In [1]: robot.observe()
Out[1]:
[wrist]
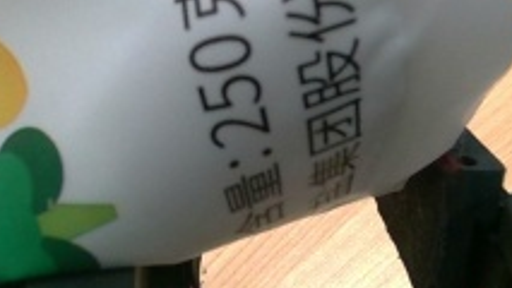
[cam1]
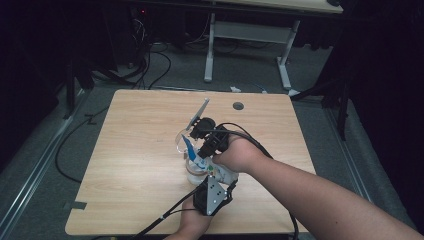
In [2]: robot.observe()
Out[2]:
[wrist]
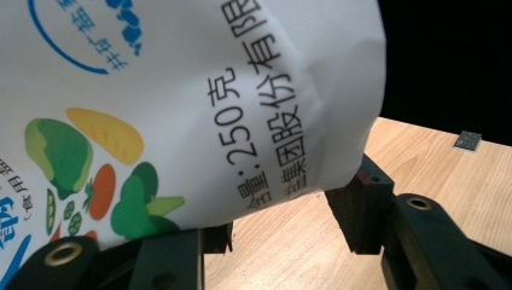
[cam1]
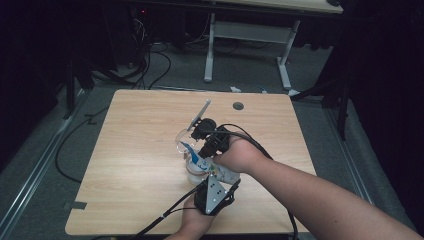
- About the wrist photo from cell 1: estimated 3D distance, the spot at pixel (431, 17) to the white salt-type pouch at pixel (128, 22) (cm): 3.0
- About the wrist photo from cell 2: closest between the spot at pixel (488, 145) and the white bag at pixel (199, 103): white bag at pixel (199, 103)
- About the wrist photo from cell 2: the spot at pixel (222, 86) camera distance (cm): 4.8
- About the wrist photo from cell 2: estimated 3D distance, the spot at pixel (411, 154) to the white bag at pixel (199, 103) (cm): 33.3
